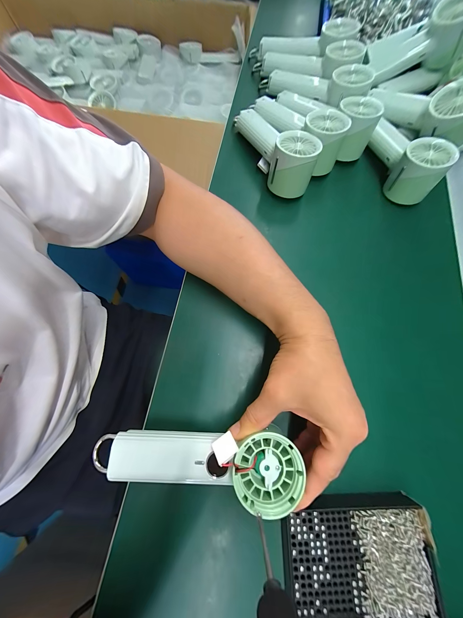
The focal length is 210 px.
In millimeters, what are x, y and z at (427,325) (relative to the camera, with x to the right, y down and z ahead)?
(279, 23, 294)

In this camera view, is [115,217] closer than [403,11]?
Yes

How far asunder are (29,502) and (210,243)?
1.320ft

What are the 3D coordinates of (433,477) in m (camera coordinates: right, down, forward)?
(0.258, 0.215, 0.263)

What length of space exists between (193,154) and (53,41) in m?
0.564

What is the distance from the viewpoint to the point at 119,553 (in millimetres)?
225

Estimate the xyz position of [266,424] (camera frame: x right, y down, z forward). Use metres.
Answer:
(0.031, 0.104, 0.187)

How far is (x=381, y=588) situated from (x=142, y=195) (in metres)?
0.442

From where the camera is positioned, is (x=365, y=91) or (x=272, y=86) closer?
(x=365, y=91)

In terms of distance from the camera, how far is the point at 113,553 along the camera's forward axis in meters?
0.225

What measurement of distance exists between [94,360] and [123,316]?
0.312 feet

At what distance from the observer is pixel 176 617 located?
7.43 inches

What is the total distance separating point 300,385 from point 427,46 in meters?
0.617

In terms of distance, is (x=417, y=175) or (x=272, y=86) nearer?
(x=417, y=175)

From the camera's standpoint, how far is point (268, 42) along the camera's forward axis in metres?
0.406

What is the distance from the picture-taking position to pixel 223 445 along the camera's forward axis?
0.606 feet

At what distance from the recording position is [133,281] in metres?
1.077

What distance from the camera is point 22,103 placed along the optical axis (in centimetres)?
14.2

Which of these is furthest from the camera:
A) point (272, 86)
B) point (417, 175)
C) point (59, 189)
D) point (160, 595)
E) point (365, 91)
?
point (272, 86)

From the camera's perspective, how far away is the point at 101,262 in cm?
100.4

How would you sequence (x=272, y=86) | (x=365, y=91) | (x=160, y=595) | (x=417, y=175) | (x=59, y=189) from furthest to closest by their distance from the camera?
1. (x=272, y=86)
2. (x=365, y=91)
3. (x=417, y=175)
4. (x=160, y=595)
5. (x=59, y=189)

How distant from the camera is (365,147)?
1.122 ft

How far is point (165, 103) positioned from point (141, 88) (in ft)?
0.288
